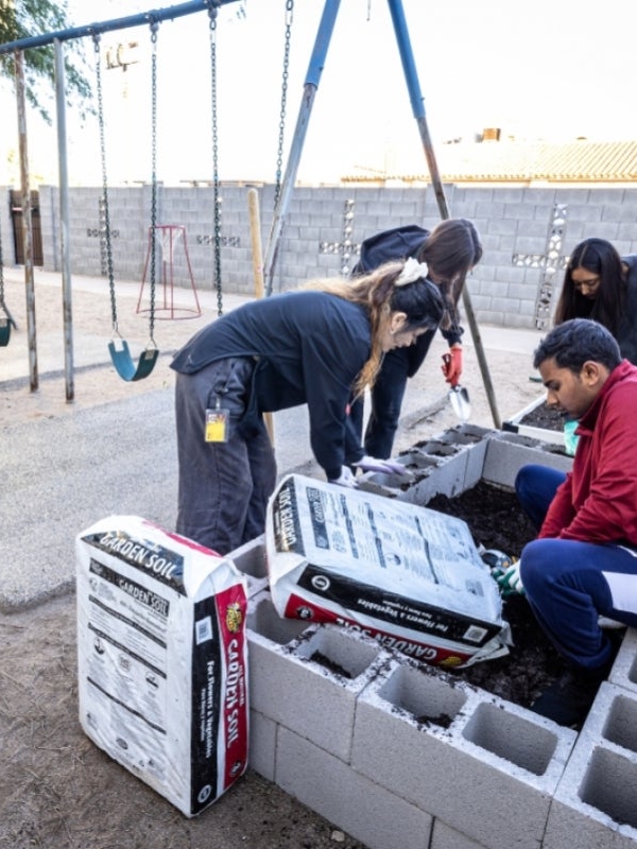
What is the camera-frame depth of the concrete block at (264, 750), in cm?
177.6
